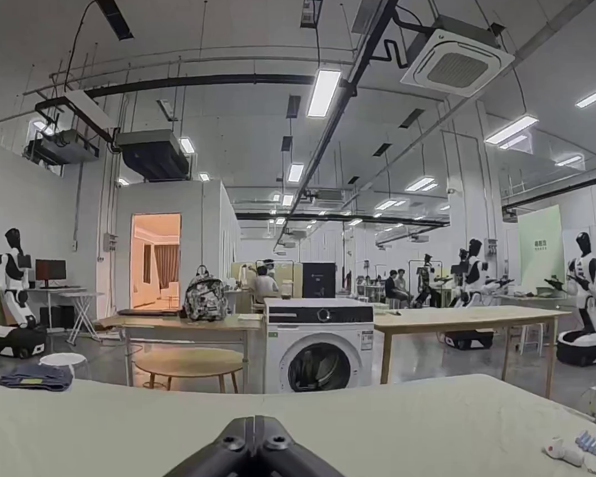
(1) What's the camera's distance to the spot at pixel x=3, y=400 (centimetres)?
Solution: 59.1 centimetres from the camera.
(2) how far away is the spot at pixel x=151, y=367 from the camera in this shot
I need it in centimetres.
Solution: Maybe 166.2 centimetres.
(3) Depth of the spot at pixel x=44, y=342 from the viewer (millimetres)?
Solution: 2789 millimetres.
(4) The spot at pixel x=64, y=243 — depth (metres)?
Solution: Estimated at 5.217 metres.
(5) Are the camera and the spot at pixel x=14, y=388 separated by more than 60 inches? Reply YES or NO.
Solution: NO
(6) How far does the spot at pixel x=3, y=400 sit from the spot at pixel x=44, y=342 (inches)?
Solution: Approximately 122.1 inches.
